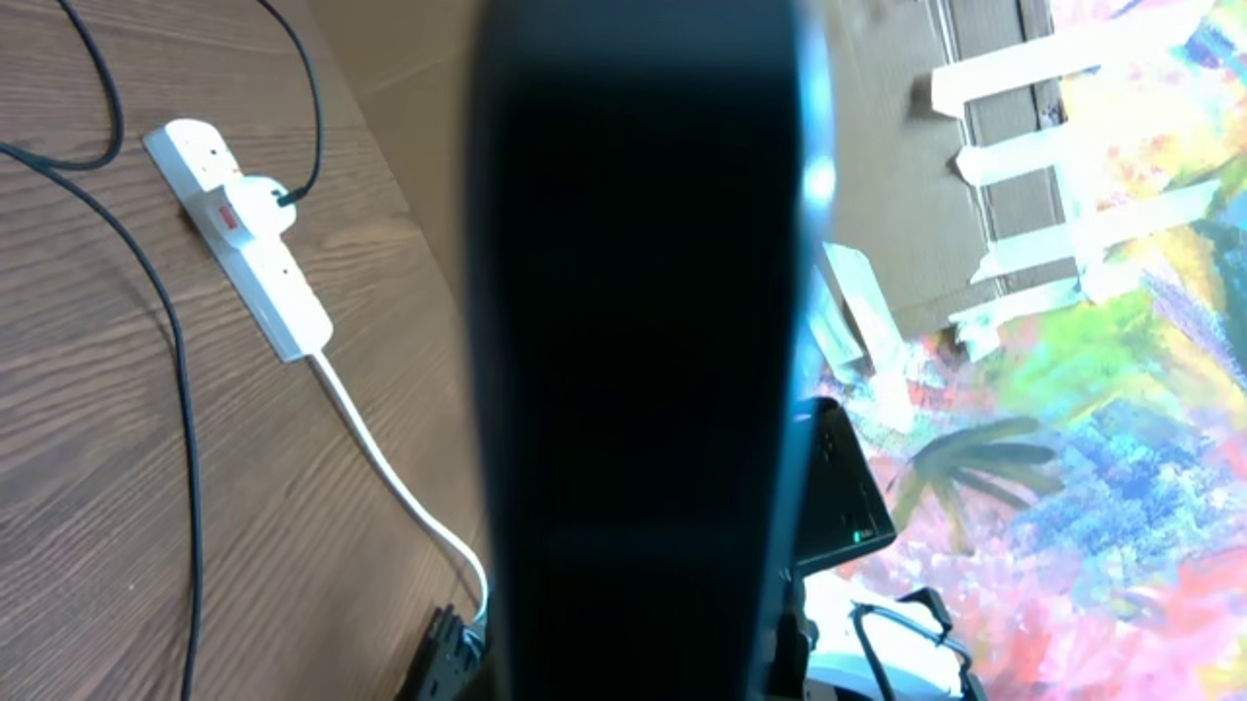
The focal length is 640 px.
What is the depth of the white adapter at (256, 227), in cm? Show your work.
Real size ≈ 7.1 cm
Opposite edges: (216, 254), (293, 204)
Size in the image = √((293 − 216)² + (254 − 204)²) = 92 px
Depth = focal length × real size / size in the image = 640 × 7.1 / 92 = 49.4 cm
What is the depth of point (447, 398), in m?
0.807
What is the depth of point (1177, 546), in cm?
106.6
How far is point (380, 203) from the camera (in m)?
0.824
